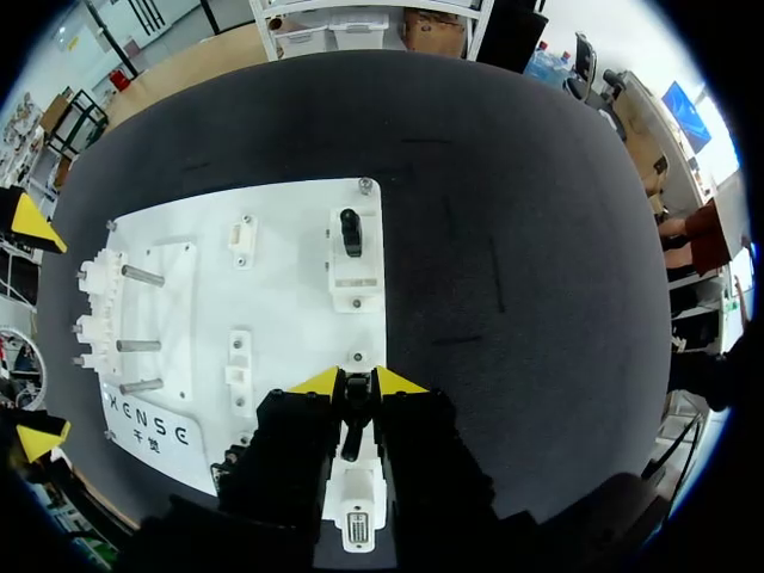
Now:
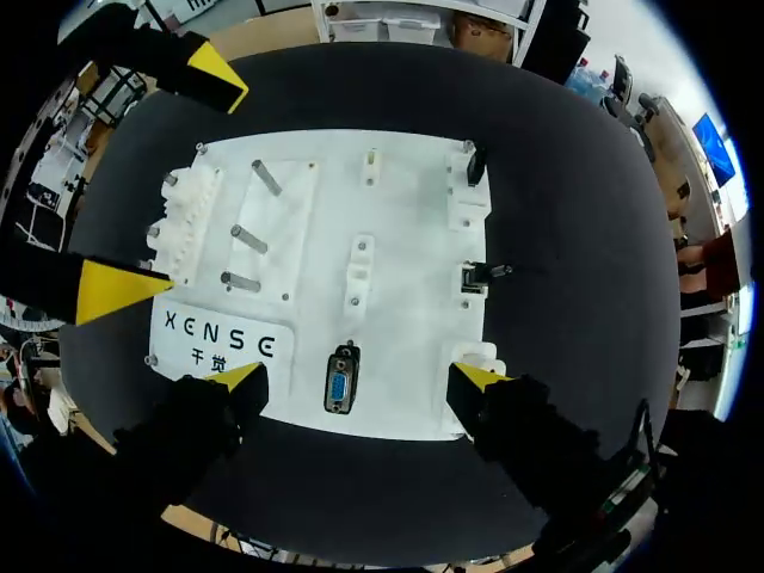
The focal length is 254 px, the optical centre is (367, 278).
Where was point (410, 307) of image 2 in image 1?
hidden
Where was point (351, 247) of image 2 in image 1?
[229, 345]
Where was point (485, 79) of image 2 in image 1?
[405, 84]
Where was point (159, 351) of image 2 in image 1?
[113, 427]
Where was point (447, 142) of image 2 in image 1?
[341, 186]
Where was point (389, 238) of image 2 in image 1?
[266, 331]
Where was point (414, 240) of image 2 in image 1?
[293, 331]
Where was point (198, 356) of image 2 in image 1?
[138, 436]
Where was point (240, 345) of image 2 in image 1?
[163, 432]
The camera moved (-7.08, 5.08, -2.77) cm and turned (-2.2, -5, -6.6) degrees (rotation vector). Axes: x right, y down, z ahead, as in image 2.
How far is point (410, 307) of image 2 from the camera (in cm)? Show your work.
In image 1: hidden, so can't triangulate
Depth by eye ≈ 17.5 cm
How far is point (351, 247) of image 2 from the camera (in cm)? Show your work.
In image 1: (229, 345)
Lens distortion: too large to triangulate
Depth by eye ≈ 18.5 cm
